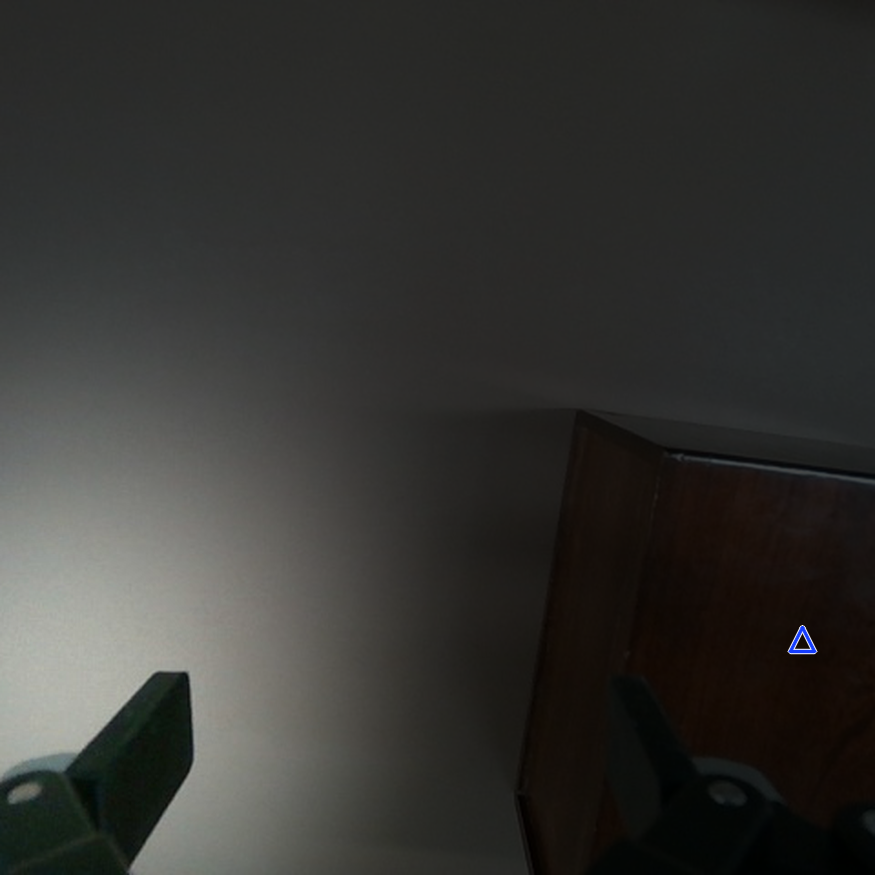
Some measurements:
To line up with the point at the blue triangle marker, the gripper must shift right.
